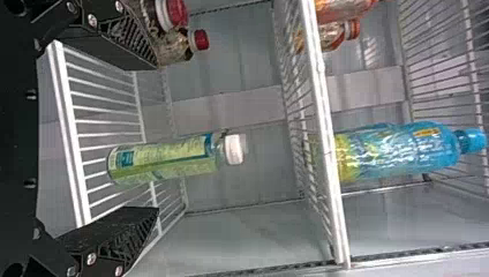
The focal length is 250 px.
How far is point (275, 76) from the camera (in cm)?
60.8
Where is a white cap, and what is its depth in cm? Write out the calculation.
Position in the image: (234, 141)
Edge pixels: (235, 134), (235, 164)
Span in the image = 164 - 134 = 30 px
True span ~ 4.0 cm
Distance = focal length * true span / span in the image = 250 * 4.0 / 30 = 33.3 cm
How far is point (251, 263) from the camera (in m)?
0.335
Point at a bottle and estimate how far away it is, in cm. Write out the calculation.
Position in the image: (141, 164)
Edge pixels: (174, 142), (179, 177)
Span in the image = sqrt((179 - 174)**2 + (177 - 142)**2) = 35 px
True span ~ 4.8 cm
Distance = focal length * true span / span in the image = 250 * 4.8 / 35 = 34.3 cm
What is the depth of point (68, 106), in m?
0.278
